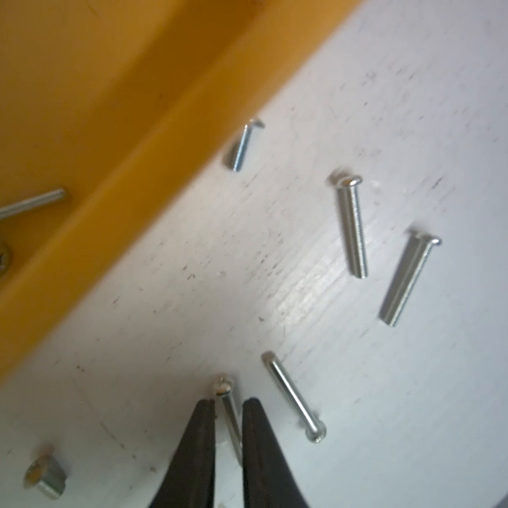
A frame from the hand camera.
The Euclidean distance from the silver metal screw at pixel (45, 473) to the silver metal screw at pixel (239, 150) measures 11.9 centimeters.
